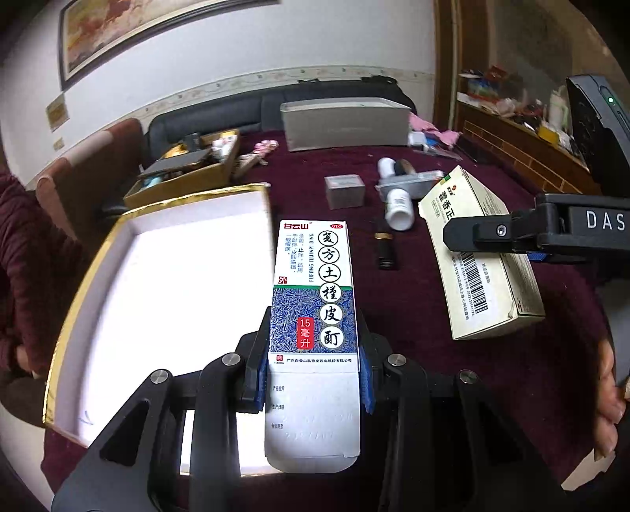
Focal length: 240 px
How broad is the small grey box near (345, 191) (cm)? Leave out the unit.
5.3

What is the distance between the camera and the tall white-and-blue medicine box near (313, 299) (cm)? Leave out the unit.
10.1

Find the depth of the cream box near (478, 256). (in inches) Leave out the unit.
4.3

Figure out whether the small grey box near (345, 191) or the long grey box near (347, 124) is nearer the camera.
small grey box

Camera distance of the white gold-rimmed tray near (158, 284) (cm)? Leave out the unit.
23.2

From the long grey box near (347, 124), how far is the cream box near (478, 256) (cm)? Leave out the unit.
46.4

